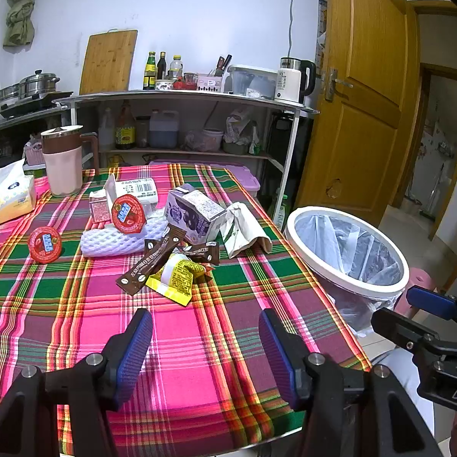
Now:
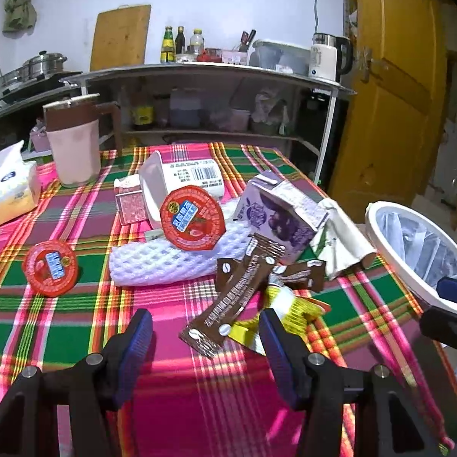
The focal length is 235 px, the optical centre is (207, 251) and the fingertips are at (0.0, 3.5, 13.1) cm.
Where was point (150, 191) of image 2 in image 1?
[111, 200]
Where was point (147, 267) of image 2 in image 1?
[102, 243]
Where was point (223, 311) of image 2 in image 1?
[142, 267]
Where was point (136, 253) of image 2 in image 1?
[96, 235]
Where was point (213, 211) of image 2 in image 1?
[138, 208]
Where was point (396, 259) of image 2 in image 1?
[301, 248]
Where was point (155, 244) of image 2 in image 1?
[108, 230]
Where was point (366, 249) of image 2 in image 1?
[255, 235]
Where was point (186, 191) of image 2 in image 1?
[124, 197]
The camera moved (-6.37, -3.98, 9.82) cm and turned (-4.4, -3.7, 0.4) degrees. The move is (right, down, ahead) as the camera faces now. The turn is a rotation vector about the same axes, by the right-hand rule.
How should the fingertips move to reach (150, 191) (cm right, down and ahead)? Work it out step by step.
In image 1: (111, 200)
Lens distortion: too large to triangulate
Depth by eye ≈ 21.4 cm
Right of the camera ≈ -5.4 cm
Down from the camera ≈ -5.7 cm
From the fingertips = (right, down, depth) - fingertips = (-5.4, -5.7, 21.4) - (0.0, 3.5, 13.1) = (-5.4, -9.2, 8.3) cm
Would closing now pinch that exact spot? no
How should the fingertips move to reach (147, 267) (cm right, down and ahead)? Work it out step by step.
In image 1: (102, 243)
Lens distortion: small
Corrected for the turn = (102, 243) rotated by (4.4, 3.7, -0.4) degrees = (119, 226)
Parallax in y = 226 - 267 = -41 px
Pixels from centre = 226 - 251 = -25 px
Depth = (focal length × move down - pixels from centre × move ahead) / parallax = (235 × (-3.98) - (-25) × 9.82) / (-41) = (-935.3 - (-245.5)) / (-41) = -689.8 / (-41) = 16.8 cm
Right of the camera = (x - centre x) × depth / focal length = (147 - 207) × 16.8 / 235 = -4.3 cm
Down from the camera = (y - centre y) × depth / focal length = (267 - 251) × 16.8 / 235 = 1.1 cm
From the fingertips = (right, down, depth) - fingertips = (-4.3, 1.1, 16.8) - (0.0, 3.5, 13.1) = (-4.3, -2.4, 3.7) cm
Would closing now pinch that exact spot? no
